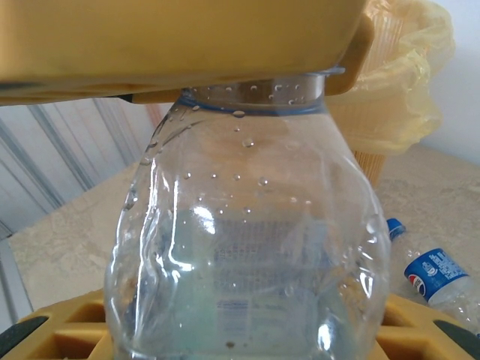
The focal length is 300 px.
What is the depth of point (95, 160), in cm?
70.5
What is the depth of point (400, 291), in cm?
39.2
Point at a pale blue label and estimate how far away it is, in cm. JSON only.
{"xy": [433, 269], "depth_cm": 35.0}
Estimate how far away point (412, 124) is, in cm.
24.7
